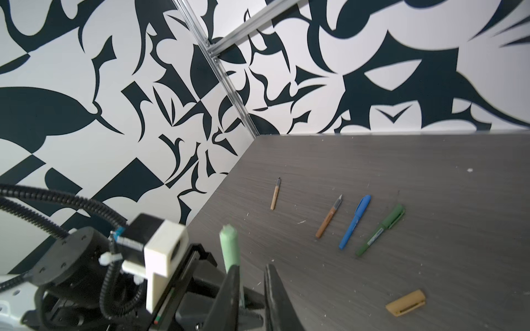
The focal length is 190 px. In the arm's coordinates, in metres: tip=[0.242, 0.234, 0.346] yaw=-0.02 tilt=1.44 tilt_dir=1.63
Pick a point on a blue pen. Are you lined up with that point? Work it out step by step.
Blue pen: pixel (365, 200)
Where the gripper would land if it went straight down: below the picture
Error right in the picture ≈ 0.122 m
Error up in the picture ≈ 0.260 m
Picture right, in the arm's axes = (cos(yaw), sin(yaw)) = (cos(-0.02), sin(-0.02)) = (1.000, -0.020)
Picture up, in the arm's axes = (-sin(yaw), cos(yaw)) = (0.020, 1.000)
Move = error right * picture right + error up * picture up = 0.122 * (1.000, -0.020) + 0.260 * (0.020, 1.000) = (0.127, 0.258) m
Target = tip + move = (0.242, 0.234) + (0.127, 0.258) = (0.369, 0.492) m
Length of the move = sqrt(0.127^2 + 0.258^2) = 0.288 m
Lined up (within 0.02 m)? 0.288 >= 0.02, so no
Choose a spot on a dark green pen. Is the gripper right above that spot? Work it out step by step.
Dark green pen: pixel (392, 217)
Where the gripper would land if it went straight down: below the picture
Error right in the picture ≈ 0.149 m
Error up in the picture ≈ 0.203 m
Picture right, in the arm's axes = (cos(yaw), sin(yaw)) = (cos(-0.02), sin(-0.02)) = (1.000, -0.020)
Picture up, in the arm's axes = (-sin(yaw), cos(yaw)) = (0.020, 1.000)
Move = error right * picture right + error up * picture up = 0.149 * (1.000, -0.020) + 0.203 * (0.020, 1.000) = (0.153, 0.200) m
Target = tip + move = (0.242, 0.234) + (0.153, 0.200) = (0.395, 0.434) m
Length of the move = sqrt(0.153^2 + 0.200^2) = 0.252 m
Lined up (within 0.02 m)? 0.252 >= 0.02, so no
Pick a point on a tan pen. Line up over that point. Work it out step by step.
Tan pen: pixel (339, 200)
Where the gripper would land if it went straight down: below the picture
Error right in the picture ≈ 0.072 m
Error up in the picture ≈ 0.288 m
Picture right, in the arm's axes = (cos(yaw), sin(yaw)) = (cos(-0.02), sin(-0.02)) = (1.000, -0.020)
Picture up, in the arm's axes = (-sin(yaw), cos(yaw)) = (0.020, 1.000)
Move = error right * picture right + error up * picture up = 0.072 * (1.000, -0.020) + 0.288 * (0.020, 1.000) = (0.078, 0.287) m
Target = tip + move = (0.242, 0.234) + (0.078, 0.287) = (0.320, 0.521) m
Length of the move = sqrt(0.078^2 + 0.287^2) = 0.297 m
Lined up already (within 0.02 m)? 0.297 >= 0.02, so no
